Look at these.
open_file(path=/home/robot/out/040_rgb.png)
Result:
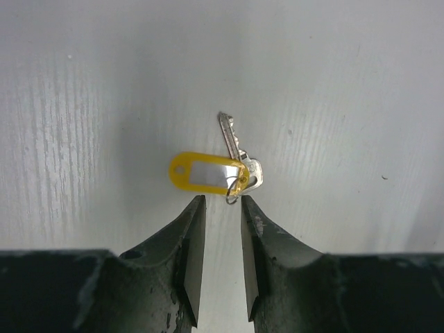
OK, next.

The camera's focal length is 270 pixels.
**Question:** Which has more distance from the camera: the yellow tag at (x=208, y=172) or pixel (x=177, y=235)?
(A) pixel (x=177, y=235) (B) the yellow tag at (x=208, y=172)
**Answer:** B

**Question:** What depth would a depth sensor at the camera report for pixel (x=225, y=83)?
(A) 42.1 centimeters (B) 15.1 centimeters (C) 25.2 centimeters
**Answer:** B

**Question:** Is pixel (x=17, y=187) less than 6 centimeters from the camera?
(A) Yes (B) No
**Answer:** B

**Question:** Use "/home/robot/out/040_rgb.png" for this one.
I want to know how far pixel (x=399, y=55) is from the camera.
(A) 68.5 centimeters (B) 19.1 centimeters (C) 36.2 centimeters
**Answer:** B

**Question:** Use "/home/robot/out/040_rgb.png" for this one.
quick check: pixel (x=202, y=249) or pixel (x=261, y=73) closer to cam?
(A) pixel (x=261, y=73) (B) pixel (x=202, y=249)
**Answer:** B

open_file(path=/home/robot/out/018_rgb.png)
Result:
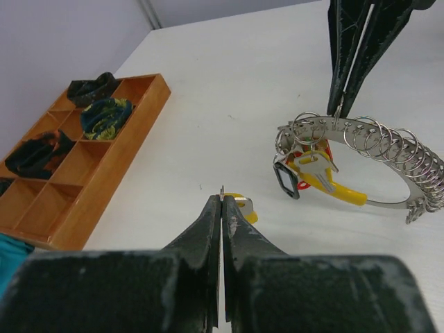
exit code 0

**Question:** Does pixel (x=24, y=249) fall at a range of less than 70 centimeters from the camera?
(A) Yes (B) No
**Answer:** A

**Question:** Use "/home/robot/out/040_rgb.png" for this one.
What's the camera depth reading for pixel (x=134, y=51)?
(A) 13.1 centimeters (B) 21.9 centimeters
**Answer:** A

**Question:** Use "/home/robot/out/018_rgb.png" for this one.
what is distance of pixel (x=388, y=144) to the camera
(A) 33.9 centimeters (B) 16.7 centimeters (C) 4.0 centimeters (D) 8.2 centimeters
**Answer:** B

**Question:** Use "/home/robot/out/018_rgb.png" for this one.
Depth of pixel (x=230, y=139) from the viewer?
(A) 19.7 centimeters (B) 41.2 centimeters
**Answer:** B

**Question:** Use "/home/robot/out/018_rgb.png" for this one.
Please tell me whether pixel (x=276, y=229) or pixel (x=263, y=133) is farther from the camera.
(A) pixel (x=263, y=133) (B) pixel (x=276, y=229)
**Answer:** A

